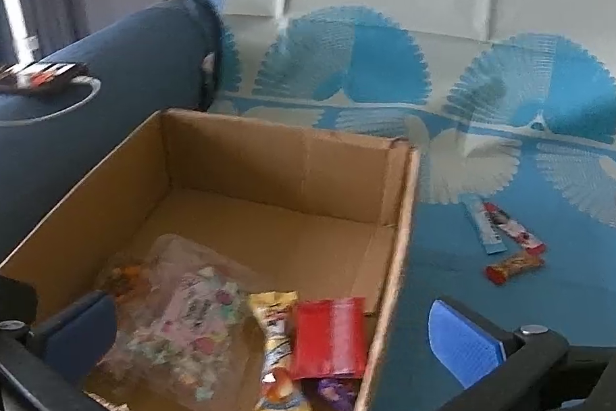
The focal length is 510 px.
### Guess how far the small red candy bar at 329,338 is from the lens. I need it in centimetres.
37.3 cm.

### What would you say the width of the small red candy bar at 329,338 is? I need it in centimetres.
5.4 cm.

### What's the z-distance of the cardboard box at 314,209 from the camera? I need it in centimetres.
55.3 cm.

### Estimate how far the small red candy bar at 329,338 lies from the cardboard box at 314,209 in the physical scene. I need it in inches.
7.9 in.

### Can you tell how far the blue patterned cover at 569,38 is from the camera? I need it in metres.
0.621 m.

